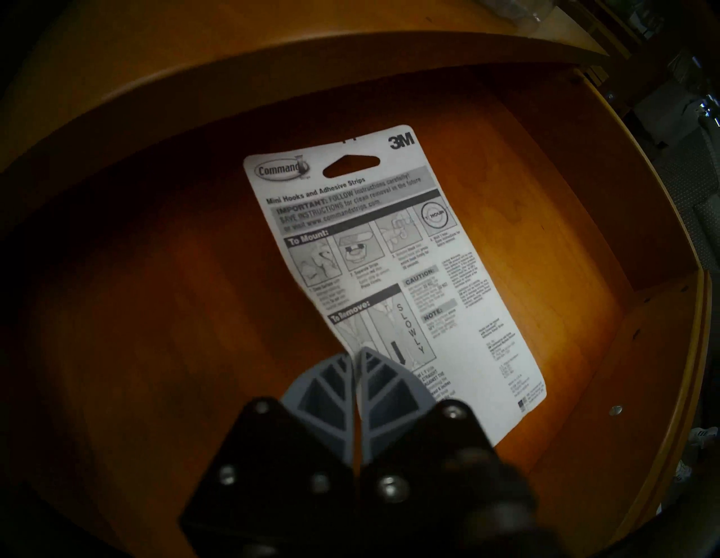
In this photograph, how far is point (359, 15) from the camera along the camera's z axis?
6.7 centimetres

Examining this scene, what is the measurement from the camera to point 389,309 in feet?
0.431

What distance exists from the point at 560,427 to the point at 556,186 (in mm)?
206

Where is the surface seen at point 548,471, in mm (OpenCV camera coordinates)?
(112, 113, 136)

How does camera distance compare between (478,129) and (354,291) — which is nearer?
(354,291)

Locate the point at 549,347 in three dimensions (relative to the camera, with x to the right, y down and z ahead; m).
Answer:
(0.132, 0.047, 0.176)

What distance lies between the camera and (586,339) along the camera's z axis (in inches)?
7.42

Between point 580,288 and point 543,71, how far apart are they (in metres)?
0.196

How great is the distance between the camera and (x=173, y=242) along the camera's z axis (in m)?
0.131

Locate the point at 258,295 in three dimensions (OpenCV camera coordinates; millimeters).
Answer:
(-51, 8, 136)

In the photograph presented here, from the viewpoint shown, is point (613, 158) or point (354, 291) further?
point (613, 158)

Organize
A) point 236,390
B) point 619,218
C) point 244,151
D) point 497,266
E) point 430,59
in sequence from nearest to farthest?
point 430,59 < point 236,390 < point 244,151 < point 497,266 < point 619,218

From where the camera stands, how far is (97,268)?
11.5 cm

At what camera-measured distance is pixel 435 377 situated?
12.8 cm

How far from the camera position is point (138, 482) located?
9.4 cm

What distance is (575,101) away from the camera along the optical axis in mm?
195

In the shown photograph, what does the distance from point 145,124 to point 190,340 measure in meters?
0.099

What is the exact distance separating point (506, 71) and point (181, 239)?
31.4cm

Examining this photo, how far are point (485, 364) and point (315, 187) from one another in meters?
0.129

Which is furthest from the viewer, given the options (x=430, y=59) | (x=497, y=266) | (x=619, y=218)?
(x=619, y=218)

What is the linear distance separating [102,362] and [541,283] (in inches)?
10.63

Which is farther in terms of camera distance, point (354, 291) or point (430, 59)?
point (354, 291)

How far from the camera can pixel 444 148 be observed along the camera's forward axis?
204 mm
